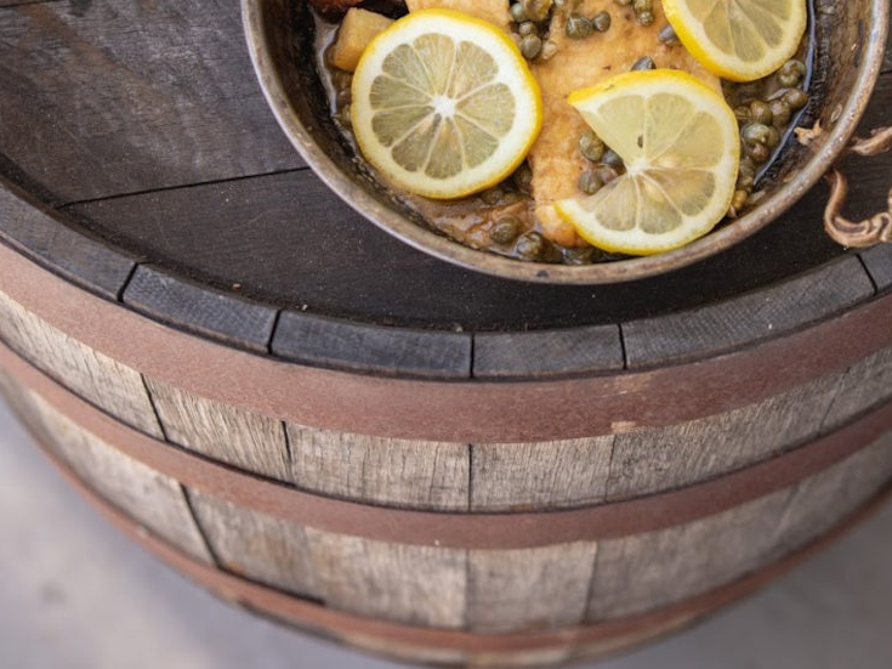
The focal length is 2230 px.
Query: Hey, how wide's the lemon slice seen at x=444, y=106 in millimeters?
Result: 65 millimetres.
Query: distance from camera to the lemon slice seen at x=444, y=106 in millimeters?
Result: 776 millimetres.
